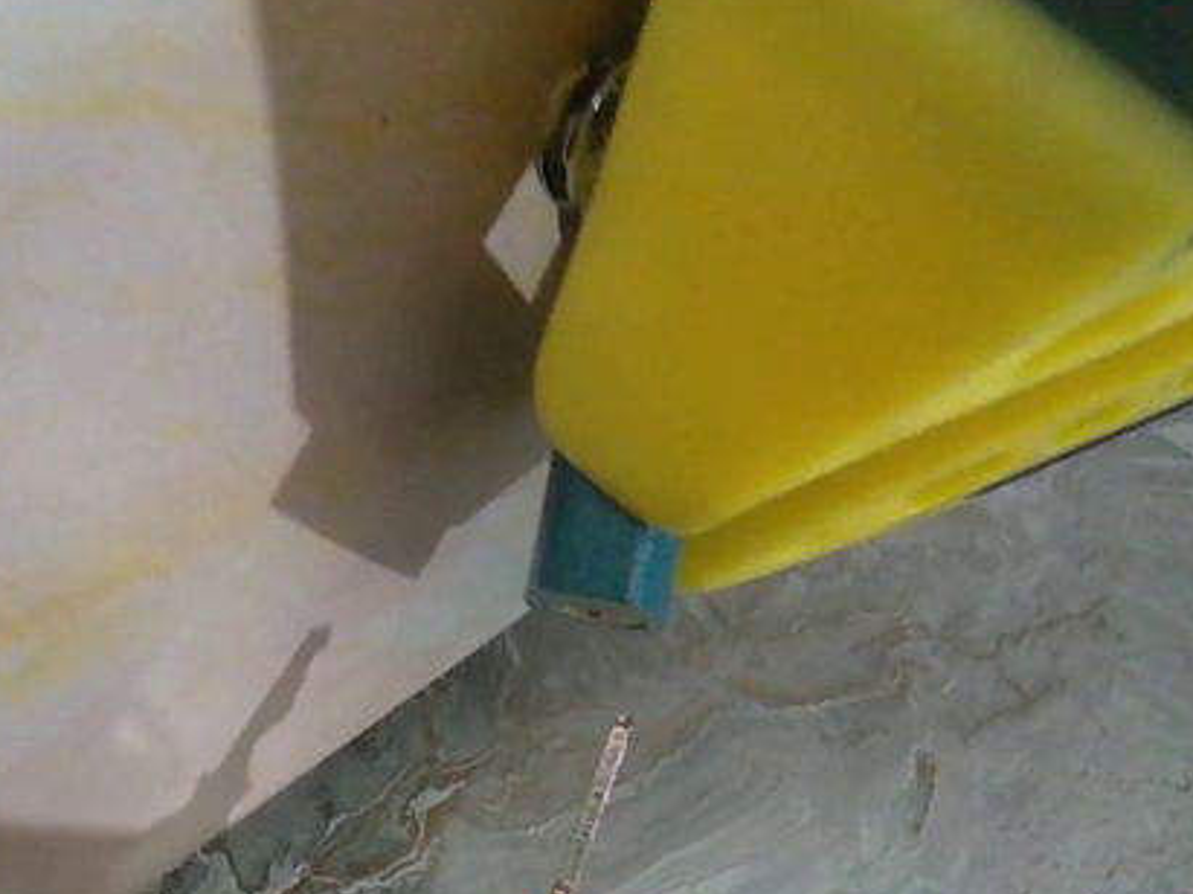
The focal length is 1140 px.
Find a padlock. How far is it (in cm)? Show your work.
Pixel: (599, 570)
Edges: (537, 530), (676, 557)
Size in pixels = √((676 − 537)² + (557 − 530)²) = 142 px
True size ≈ 1.0 cm
Distance = focal length × true size / size in pixels = 1140 × 1.0 / 142 = 8.0 cm
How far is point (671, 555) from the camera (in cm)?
8.3
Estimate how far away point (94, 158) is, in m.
0.062
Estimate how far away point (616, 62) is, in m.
0.092
